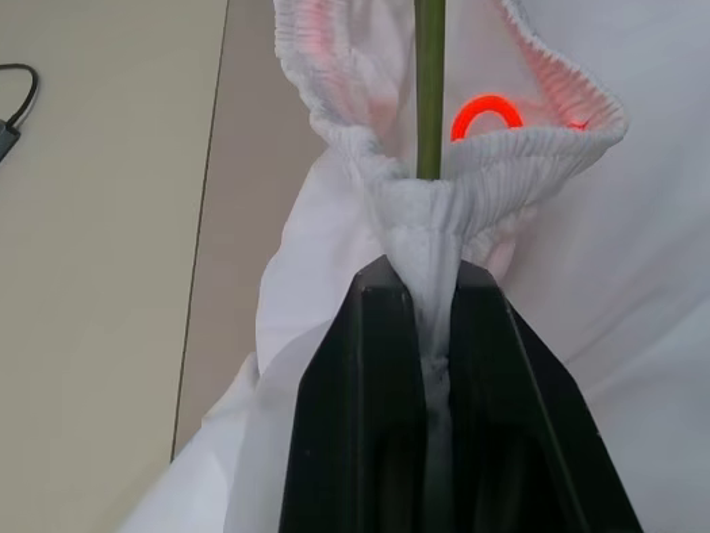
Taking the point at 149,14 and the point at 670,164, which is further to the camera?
the point at 149,14

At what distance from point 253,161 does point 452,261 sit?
0.861ft

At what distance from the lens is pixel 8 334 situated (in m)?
0.346

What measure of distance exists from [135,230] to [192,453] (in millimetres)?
162

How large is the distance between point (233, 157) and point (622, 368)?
24.4 cm

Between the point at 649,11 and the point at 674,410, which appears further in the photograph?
the point at 649,11

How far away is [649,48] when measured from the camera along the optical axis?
240 mm

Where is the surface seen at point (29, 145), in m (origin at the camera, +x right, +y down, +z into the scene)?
(-0.264, -0.098, 0.426)

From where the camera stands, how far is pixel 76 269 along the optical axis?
34.3cm

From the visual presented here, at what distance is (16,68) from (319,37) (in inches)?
19.11

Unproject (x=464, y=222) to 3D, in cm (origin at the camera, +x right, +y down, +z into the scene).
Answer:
(1.7, -0.7, 8.2)

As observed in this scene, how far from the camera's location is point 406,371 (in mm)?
64

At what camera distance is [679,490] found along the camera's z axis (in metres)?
0.172

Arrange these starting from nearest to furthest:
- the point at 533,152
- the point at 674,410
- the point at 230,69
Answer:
the point at 533,152 → the point at 674,410 → the point at 230,69

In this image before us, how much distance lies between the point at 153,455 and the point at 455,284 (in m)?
0.236

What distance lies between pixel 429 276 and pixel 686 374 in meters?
0.160

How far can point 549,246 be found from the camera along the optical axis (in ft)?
0.730

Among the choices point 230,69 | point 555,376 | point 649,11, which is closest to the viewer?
point 555,376

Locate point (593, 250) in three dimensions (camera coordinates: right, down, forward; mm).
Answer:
(99, -7, 217)

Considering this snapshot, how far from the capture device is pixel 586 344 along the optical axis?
0.661ft

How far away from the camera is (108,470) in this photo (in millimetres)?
269

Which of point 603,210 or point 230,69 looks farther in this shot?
point 230,69

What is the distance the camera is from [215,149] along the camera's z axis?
1.104 feet
